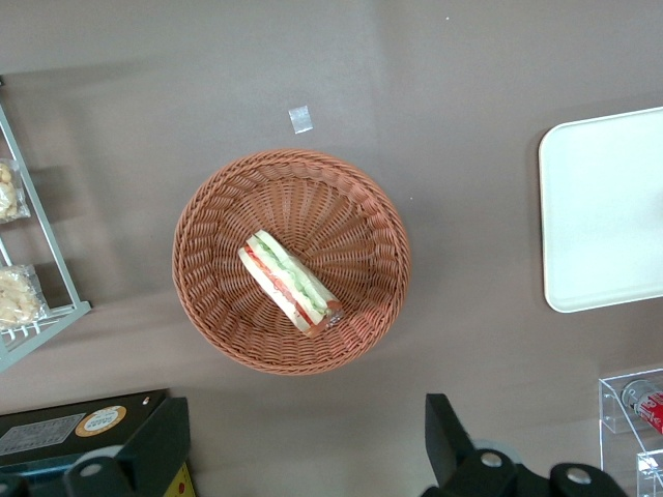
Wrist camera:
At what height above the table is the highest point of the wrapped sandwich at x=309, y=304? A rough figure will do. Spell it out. Thirteen centimetres.
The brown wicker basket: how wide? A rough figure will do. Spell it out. Twenty-nine centimetres.
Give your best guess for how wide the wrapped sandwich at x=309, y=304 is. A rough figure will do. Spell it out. Five centimetres.
